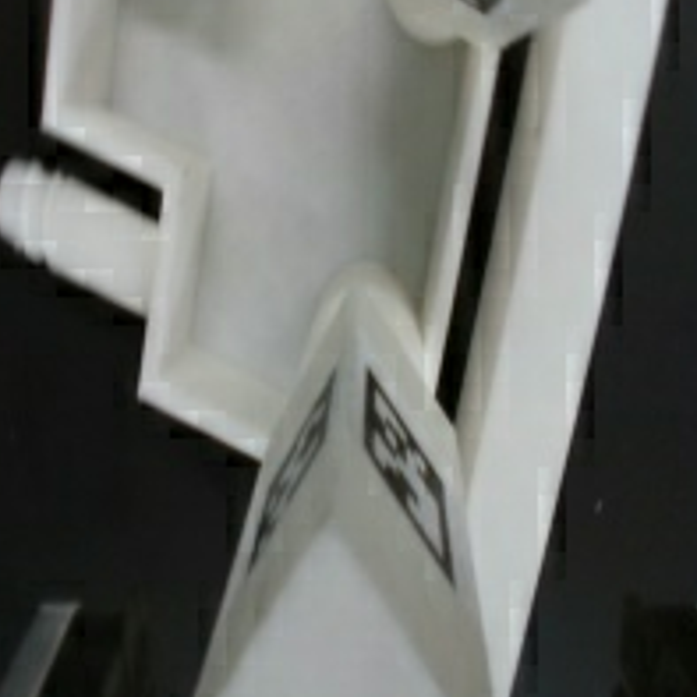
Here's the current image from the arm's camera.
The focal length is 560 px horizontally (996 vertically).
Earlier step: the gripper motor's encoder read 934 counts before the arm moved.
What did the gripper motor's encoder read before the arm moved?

It read 934 counts.

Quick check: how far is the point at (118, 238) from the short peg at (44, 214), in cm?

Roughly 1.9 cm in a straight line.

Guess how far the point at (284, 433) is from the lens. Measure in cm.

The depth is 11.7 cm.

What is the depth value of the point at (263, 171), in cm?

Roughly 15.8 cm from the viewpoint.

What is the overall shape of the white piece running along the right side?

A long, straight bar

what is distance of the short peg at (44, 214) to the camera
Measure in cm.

Estimated at 14.4 cm.

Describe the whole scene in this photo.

Several white, plastic-looking parts are seen close up against a dark background. One is a shallow, raised-edged piece with a rounded stub on its left, and a long straight bar runs along its right. In front is a pointed white part with black-and-white square-patterned markers on its sloping faces.

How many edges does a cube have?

Twelve edges

